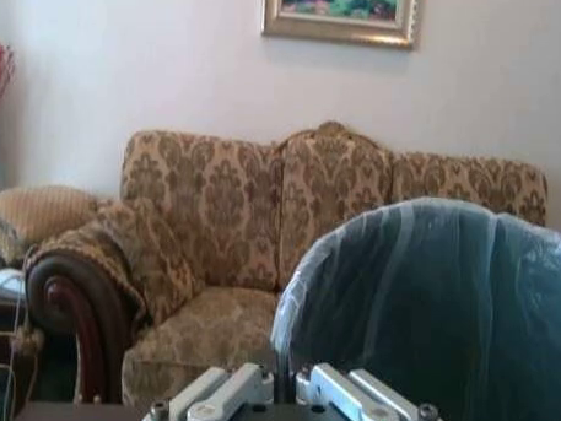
Q1. Range to the bagged bin wall @ [462, 332]? Write N/A for anything that's not in the picture.
A1. 0.28 m

Q2. Need depth of the spot at [5, 156] from the camera.
A2. 2.05 m

Q3. depth from camera for the spot at [190, 21]
A3. 2.08 m

